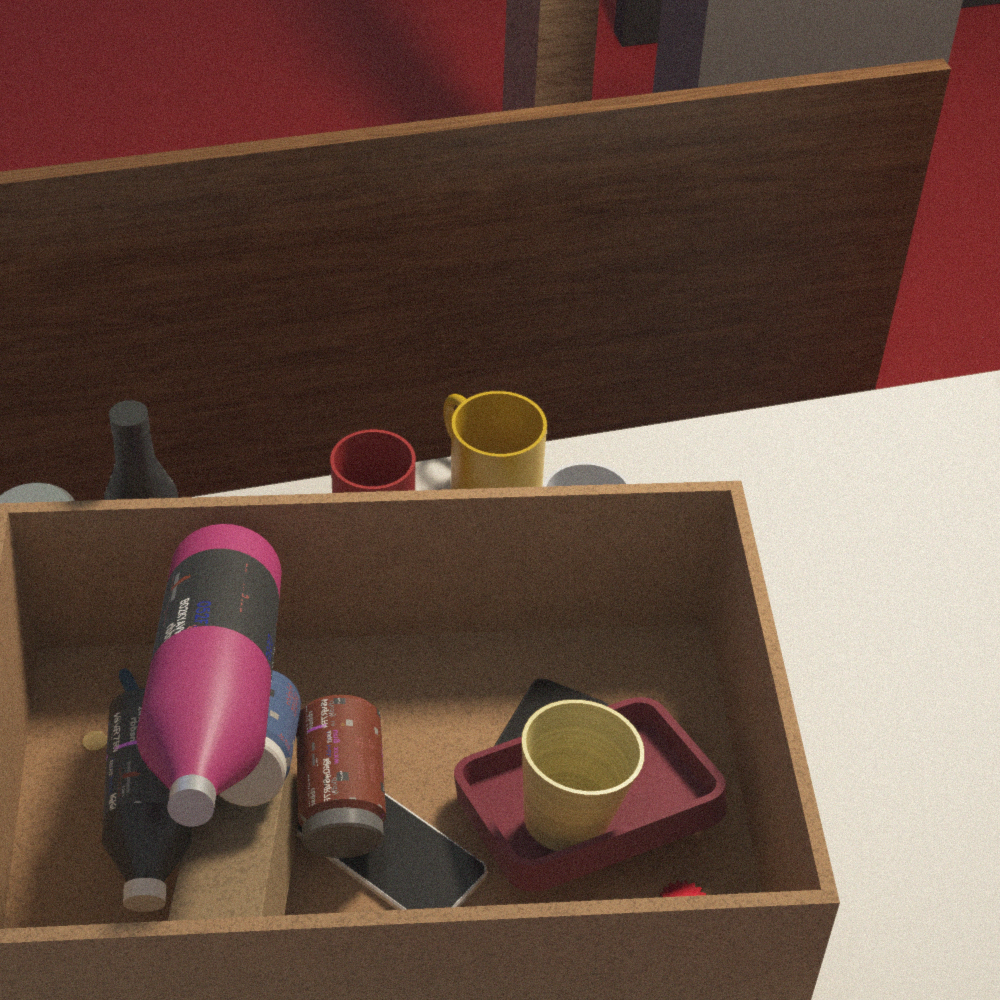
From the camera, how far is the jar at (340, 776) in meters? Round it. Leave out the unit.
1.4
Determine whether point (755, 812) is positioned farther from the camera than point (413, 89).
Nope
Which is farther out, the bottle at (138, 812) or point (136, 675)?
point (136, 675)
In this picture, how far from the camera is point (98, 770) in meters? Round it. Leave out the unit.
1.5
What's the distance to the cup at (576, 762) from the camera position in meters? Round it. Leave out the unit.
1.4
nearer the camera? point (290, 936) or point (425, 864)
point (290, 936)
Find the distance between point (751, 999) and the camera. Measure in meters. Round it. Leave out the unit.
1.3
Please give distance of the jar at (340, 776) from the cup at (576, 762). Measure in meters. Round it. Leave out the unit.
0.2
